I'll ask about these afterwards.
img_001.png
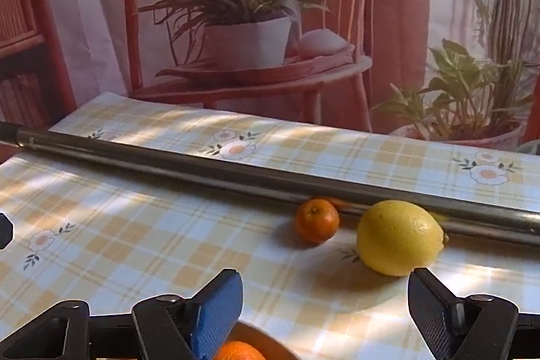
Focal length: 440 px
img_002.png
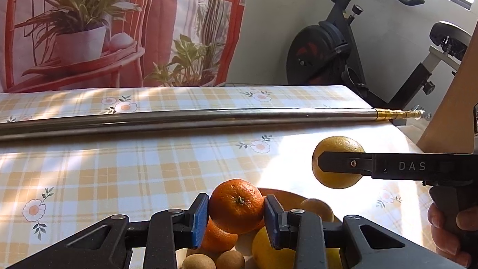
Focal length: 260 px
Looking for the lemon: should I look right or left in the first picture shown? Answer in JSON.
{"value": "right"}

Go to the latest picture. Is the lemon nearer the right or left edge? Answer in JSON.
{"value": "right"}

